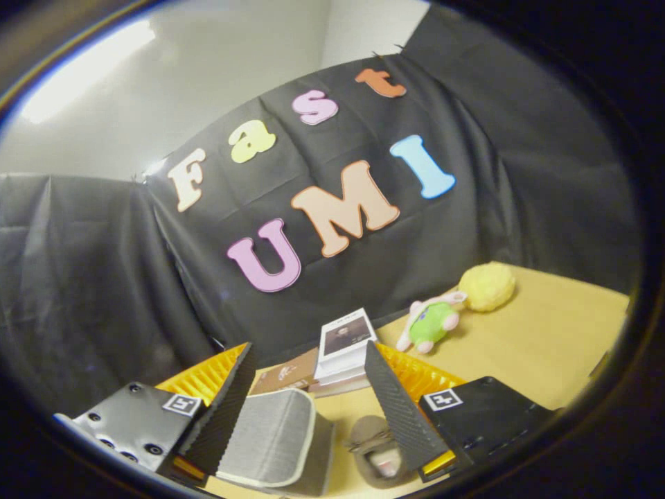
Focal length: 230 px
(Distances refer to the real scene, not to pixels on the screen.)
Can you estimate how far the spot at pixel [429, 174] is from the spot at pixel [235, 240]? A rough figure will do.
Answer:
920 millimetres
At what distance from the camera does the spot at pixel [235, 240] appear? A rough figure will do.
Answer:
979 millimetres
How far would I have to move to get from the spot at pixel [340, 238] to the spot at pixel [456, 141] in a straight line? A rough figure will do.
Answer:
749 millimetres
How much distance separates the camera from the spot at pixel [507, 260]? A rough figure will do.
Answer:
804 millimetres
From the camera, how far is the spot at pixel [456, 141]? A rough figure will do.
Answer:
804 millimetres
